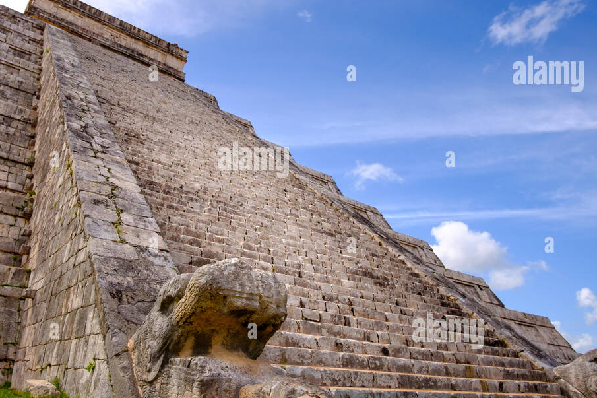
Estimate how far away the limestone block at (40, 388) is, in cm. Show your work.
Opposite edges: (24, 389), (57, 389)
Physical size ≈ 31.6 cm
Apparent size = 57 - 24 = 33 px
Focal length ≈ 460 px
Depth = focal length · physical size / apparent size = 460 · 31.6 / 33 = 440.5 cm
